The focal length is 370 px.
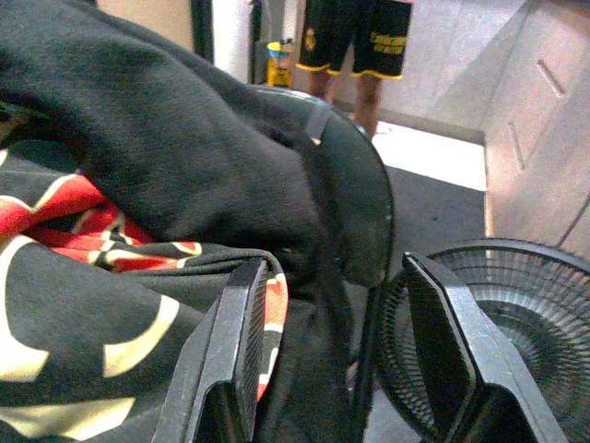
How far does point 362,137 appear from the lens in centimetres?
38.4

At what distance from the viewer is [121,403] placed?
0.330 feet

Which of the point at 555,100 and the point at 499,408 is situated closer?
the point at 499,408

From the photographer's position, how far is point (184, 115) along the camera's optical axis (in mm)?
140

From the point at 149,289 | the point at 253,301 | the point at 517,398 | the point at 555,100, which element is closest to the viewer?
the point at 517,398

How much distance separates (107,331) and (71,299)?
0.042 ft

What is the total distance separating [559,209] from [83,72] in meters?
0.995

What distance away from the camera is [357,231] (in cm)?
40.2

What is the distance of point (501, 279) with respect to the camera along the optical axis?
1.538 ft

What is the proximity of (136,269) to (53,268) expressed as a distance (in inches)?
1.03

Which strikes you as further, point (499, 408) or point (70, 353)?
point (70, 353)

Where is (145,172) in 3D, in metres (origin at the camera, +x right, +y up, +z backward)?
(-0.054, 0.017, -0.134)

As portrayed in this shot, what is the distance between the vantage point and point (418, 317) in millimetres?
99

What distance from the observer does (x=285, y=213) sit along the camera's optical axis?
6.09 inches

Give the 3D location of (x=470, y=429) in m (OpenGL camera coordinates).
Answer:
(0.034, -0.041, -0.072)

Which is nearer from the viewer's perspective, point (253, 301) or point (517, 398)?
point (517, 398)

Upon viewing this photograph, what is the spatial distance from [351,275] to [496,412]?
354 millimetres

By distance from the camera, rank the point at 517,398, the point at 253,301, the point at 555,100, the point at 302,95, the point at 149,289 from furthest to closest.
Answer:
1. the point at 555,100
2. the point at 302,95
3. the point at 149,289
4. the point at 253,301
5. the point at 517,398

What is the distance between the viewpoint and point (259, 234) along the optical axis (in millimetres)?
150

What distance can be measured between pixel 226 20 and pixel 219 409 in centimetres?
113.6

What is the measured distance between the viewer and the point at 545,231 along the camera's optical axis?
0.884 meters

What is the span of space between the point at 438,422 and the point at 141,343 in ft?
0.250

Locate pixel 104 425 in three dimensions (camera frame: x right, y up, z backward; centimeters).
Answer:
(-5.0, -5.4, -9.8)
